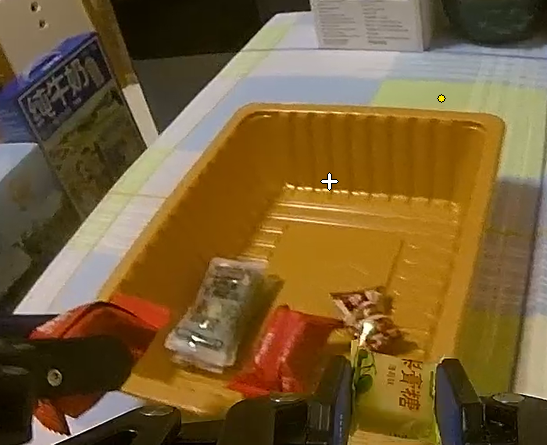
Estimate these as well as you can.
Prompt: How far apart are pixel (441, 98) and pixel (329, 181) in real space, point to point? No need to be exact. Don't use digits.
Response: Seventeen centimetres

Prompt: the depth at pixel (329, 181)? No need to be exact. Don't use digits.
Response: Forty-seven centimetres

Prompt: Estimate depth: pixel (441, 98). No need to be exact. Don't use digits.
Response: Fifty-five centimetres

